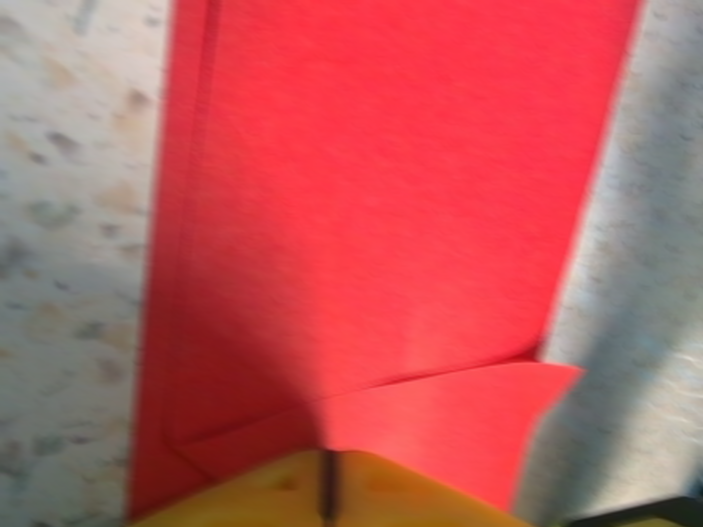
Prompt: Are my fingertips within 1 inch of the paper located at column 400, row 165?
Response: No.

